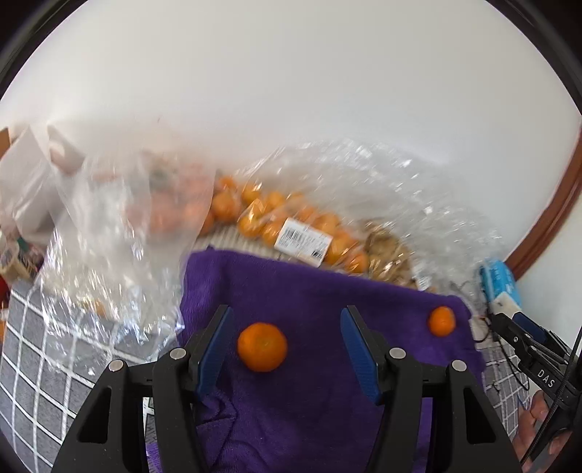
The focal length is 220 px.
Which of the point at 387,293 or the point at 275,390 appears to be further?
the point at 387,293

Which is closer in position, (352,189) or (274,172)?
(274,172)

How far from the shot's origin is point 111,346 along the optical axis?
0.434 feet

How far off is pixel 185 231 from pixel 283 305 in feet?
0.388

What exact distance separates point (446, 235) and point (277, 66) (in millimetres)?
340

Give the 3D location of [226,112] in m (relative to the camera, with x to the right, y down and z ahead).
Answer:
(-0.082, -0.186, 0.249)

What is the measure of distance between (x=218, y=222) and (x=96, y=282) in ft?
0.526

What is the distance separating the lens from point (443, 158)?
271 mm

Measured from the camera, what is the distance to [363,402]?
0.164m

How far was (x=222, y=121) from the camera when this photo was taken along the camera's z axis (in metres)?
0.257

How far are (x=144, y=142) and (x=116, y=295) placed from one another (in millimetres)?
249

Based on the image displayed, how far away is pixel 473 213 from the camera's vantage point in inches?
10.58

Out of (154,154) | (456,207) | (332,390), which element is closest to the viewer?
(332,390)

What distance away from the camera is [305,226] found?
0.255m

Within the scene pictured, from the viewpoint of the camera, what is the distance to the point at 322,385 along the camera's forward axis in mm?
168

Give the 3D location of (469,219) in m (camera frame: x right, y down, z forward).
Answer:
(0.286, -0.052, 0.265)

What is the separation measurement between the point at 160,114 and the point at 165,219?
0.621 feet

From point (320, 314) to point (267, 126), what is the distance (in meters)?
0.242

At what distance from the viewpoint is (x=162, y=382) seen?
2.16 inches

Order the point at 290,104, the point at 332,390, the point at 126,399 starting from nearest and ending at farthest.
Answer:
the point at 126,399, the point at 332,390, the point at 290,104

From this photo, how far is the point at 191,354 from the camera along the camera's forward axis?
7.3 cm

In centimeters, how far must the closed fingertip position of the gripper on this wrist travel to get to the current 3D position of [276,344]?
4.6

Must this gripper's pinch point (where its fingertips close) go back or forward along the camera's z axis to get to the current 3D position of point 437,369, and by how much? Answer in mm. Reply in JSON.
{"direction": "back", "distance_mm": 68}

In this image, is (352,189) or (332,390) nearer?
(332,390)

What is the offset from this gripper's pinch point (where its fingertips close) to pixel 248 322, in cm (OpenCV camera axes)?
(-3.5, 2.7, 6.0)

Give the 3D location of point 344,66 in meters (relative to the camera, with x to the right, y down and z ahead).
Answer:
(0.070, -0.232, 0.200)

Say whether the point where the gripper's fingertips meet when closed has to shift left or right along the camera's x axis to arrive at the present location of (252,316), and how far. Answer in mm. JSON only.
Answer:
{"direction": "left", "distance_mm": 31}
